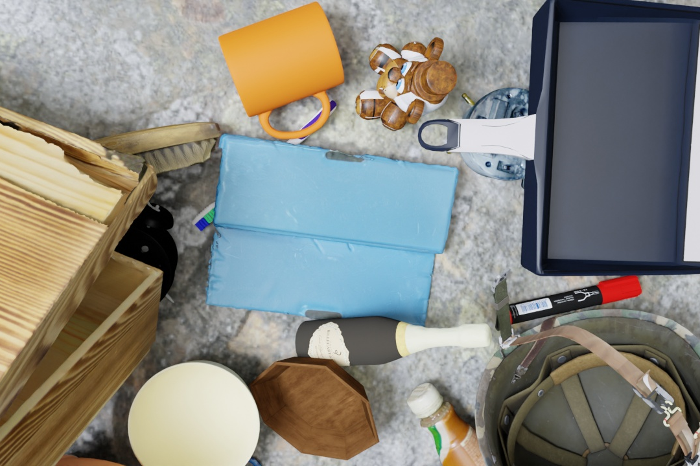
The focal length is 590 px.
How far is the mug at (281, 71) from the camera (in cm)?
55.9
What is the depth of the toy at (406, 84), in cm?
54.9
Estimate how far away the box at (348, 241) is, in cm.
58.6
